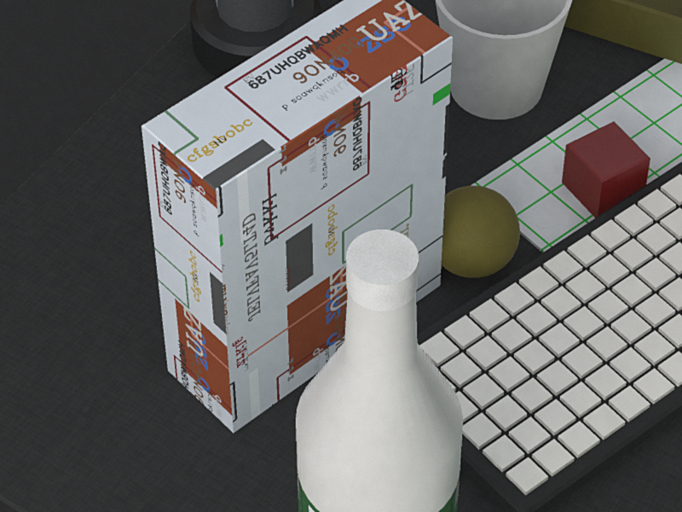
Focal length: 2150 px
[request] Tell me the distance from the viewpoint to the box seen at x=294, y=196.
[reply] 1095 mm or so.
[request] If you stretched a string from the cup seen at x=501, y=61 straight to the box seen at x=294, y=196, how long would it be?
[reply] About 252 mm apart.
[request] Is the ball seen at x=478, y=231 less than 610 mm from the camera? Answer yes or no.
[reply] no
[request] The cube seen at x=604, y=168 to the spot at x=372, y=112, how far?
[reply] Somewhere around 226 mm.
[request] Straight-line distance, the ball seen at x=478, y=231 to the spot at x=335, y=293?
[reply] Somewhere around 100 mm.
